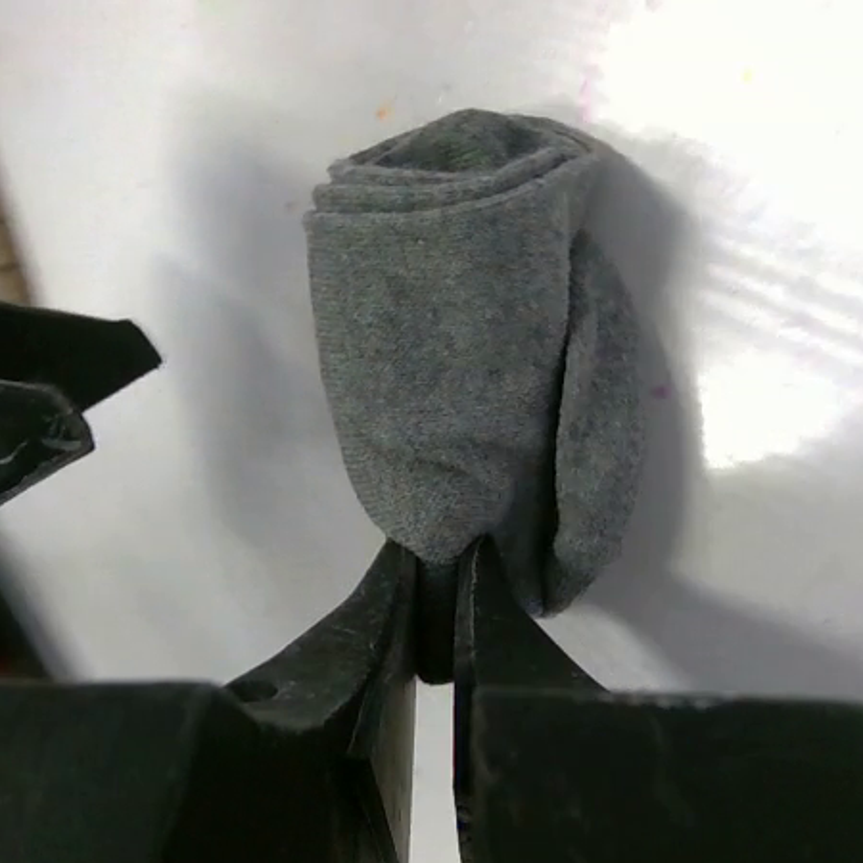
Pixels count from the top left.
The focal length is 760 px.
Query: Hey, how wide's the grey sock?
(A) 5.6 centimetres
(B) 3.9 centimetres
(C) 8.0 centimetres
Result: A
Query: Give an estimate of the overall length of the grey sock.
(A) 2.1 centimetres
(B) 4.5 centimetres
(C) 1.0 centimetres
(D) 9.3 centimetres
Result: D
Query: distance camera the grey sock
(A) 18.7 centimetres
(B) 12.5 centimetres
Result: B
